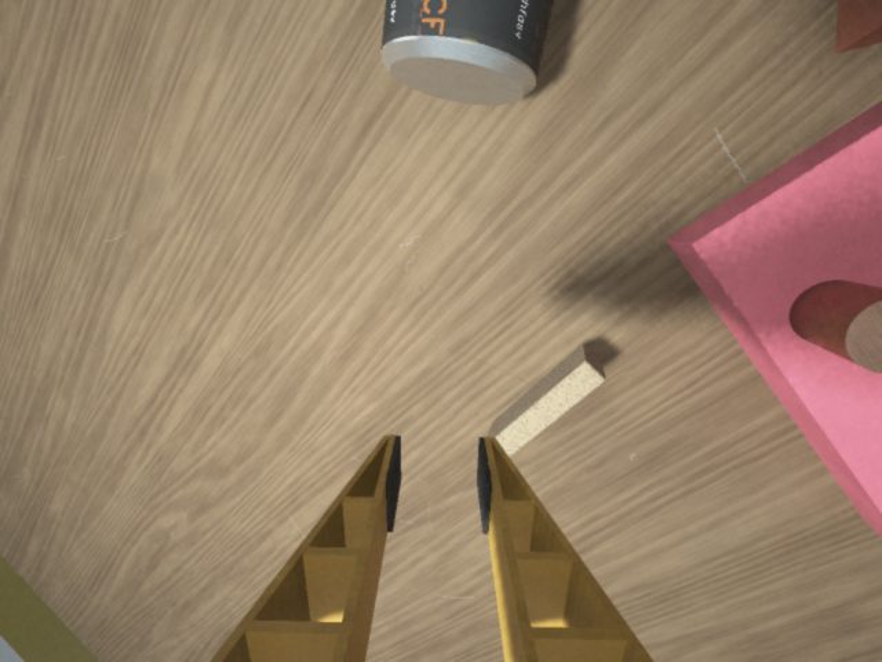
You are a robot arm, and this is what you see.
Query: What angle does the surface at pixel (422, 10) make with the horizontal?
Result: 11 deg
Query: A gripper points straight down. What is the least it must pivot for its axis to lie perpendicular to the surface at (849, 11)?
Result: 90 deg
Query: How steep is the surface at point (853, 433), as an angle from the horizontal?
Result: 0 deg
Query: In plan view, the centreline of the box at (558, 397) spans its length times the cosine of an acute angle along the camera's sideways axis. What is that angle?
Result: 50 deg
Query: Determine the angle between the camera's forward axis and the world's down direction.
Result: 23 deg
